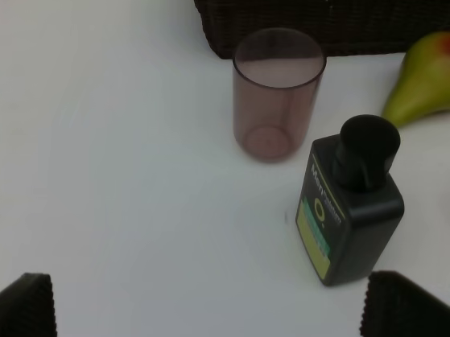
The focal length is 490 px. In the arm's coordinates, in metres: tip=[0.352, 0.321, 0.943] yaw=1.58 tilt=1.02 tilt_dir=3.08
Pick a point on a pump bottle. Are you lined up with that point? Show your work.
Pump bottle: pixel (349, 210)
Going straight down, the gripper lands: below the image
Error right in the image ≈ 0.093 m
Error up in the image ≈ 0.088 m
Image right, in the arm's axes = (cos(yaw), sin(yaw)) = (cos(1.58), sin(1.58)) = (-0.009, 1.000)
Image up, in the arm's axes = (-sin(yaw), cos(yaw)) = (-1.000, -0.009)
Move = error right × image right + error up × image up = 0.093 × (-0.009, 1.000) + 0.088 × (-1.000, -0.009) = (-0.089, 0.092) m
New position = tip + move = (0.352, 0.321) + (-0.089, 0.092) = (0.263, 0.413) m
Distance to move = √((-0.089)² + 0.092²) = 0.128 m
Lined up (within 0.02 m)? 0.128 ≥ 0.02, so no
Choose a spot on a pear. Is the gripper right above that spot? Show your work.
Pear: pixel (422, 79)
Going straight down, the gripper lands: below the image
Error right in the image ≈ 0.198 m
Error up in the image ≈ 0.240 m
Image right, in the arm's axes = (cos(yaw), sin(yaw)) = (cos(1.58), sin(1.58)) = (-0.009, 1.000)
Image up, in the arm's axes = (-sin(yaw), cos(yaw)) = (-1.000, -0.009)
Move = error right × image right + error up × image up = 0.198 × (-0.009, 1.000) + 0.240 × (-1.000, -0.009) = (-0.242, 0.196) m
New position = tip + move = (0.352, 0.321) + (-0.242, 0.196) = (0.110, 0.517) m
Distance to move = √((-0.242)² + 0.196²) = 0.311 m
Lined up (within 0.02 m)? 0.311 ≥ 0.02, so no
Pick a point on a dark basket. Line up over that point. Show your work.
Dark basket: pixel (321, 22)
Going straight down, the gripper lands: below the image
Error right in the image ≈ 0.127 m
Error up in the image ≈ 0.309 m
Image right, in the arm's axes = (cos(yaw), sin(yaw)) = (cos(1.58), sin(1.58)) = (-0.009, 1.000)
Image up, in the arm's axes = (-sin(yaw), cos(yaw)) = (-1.000, -0.009)
Move = error right × image right + error up × image up = 0.127 × (-0.009, 1.000) + 0.309 × (-1.000, -0.009) = (-0.310, 0.124) m
New position = tip + move = (0.352, 0.321) + (-0.310, 0.124) = (0.042, 0.445) m
Distance to move = √((-0.310)² + 0.124²) = 0.334 m
Lined up already (within 0.02 m)? 0.334 ≥ 0.02, so no
